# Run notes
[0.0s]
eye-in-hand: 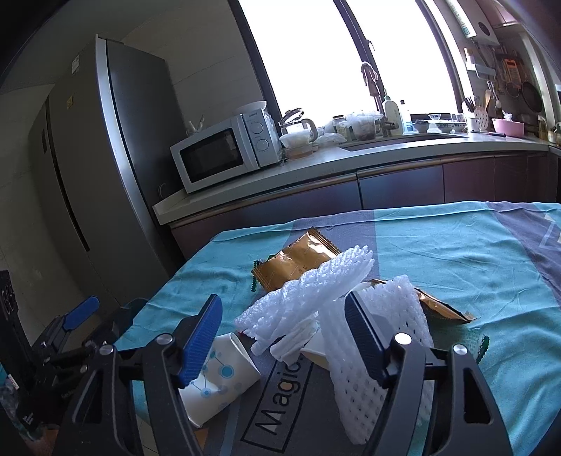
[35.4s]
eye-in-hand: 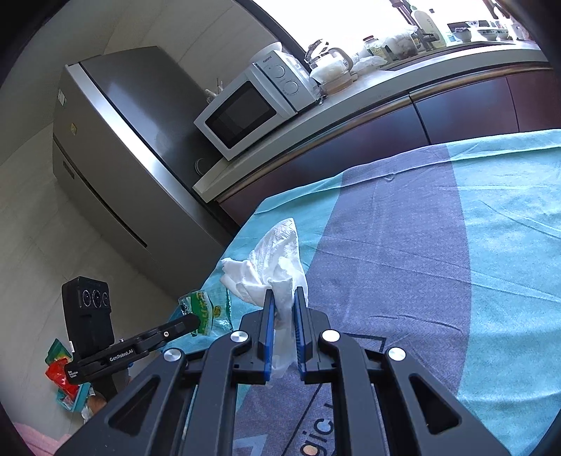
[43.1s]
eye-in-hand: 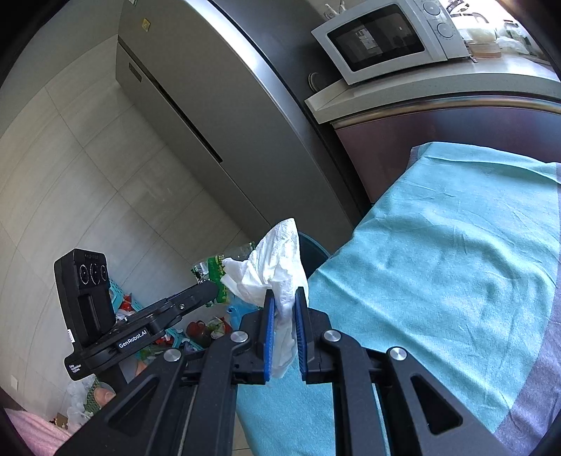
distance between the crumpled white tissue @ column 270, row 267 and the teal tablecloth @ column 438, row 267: 14 cm
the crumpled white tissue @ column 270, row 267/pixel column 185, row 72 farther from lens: Pixel column 185, row 72
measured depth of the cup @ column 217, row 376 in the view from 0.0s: 15 cm
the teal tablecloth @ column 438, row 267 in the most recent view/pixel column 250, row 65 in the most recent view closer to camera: The teal tablecloth @ column 438, row 267 in the most recent view
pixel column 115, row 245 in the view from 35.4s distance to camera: 110 cm
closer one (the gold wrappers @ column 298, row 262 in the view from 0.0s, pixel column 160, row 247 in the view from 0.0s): The gold wrappers @ column 298, row 262 in the view from 0.0s
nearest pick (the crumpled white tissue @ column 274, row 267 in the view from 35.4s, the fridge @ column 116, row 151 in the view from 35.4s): The crumpled white tissue
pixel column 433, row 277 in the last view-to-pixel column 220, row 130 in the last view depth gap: 56 cm
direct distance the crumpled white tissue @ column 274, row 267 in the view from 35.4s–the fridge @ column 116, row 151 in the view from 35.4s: 82 cm
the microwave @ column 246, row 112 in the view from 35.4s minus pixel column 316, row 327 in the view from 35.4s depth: 59 cm
